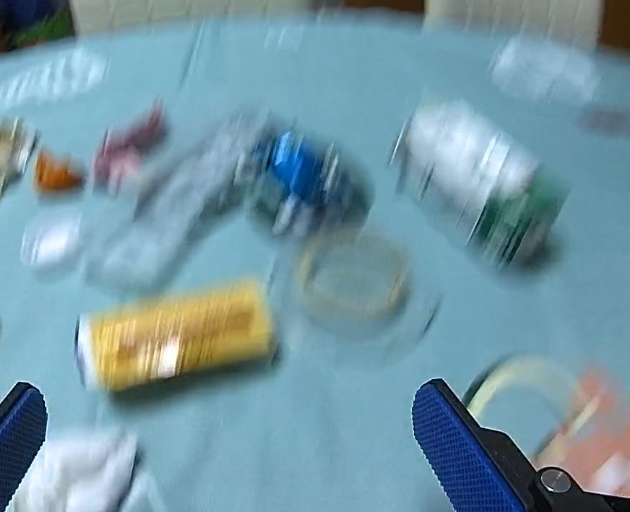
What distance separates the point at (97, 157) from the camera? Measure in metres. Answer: 0.277 m
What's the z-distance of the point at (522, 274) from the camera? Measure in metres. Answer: 0.247 m
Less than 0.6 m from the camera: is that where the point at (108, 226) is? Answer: yes
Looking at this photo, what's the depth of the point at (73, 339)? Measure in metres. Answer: 0.200 m
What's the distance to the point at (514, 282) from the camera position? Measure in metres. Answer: 0.242 m
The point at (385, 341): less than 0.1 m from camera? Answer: no
